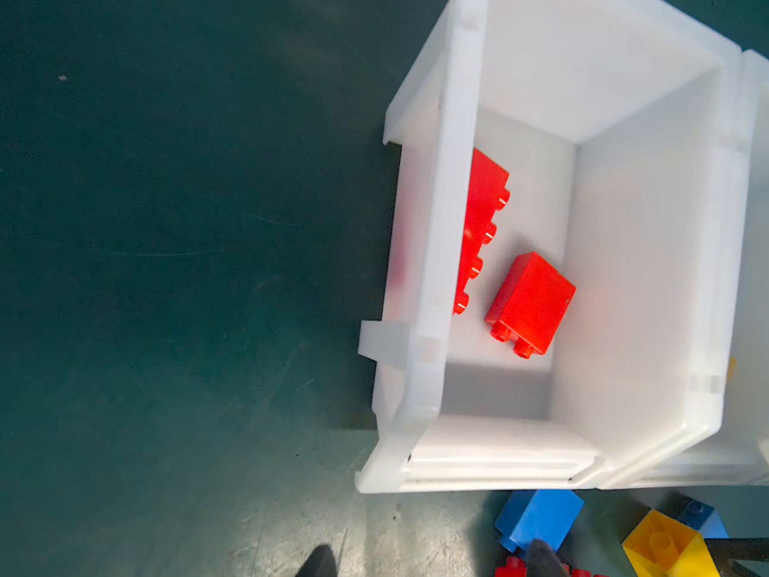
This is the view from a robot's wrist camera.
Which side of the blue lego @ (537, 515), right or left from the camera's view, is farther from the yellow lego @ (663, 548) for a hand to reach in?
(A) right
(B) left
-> B
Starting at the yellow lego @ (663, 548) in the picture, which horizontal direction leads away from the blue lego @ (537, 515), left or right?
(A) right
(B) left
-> A
